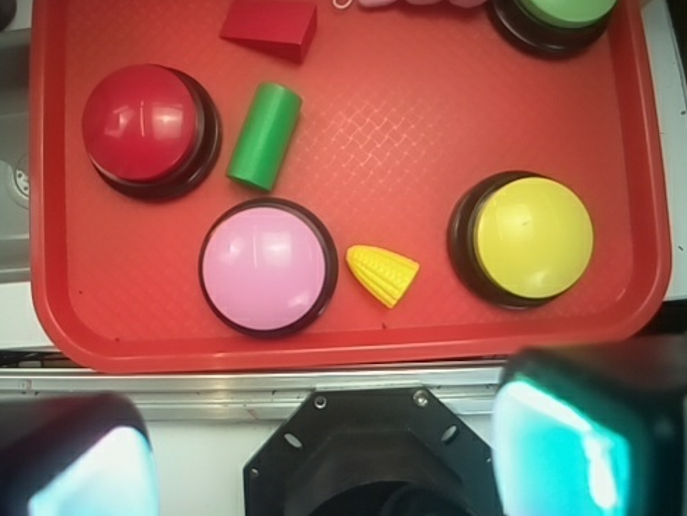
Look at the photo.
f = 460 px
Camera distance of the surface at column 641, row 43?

about 0.318 metres

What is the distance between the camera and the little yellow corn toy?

about 0.296 metres

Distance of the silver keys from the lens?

not found

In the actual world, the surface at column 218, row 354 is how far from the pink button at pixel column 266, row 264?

about 0.075 metres

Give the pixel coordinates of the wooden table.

not found

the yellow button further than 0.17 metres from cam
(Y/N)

Y

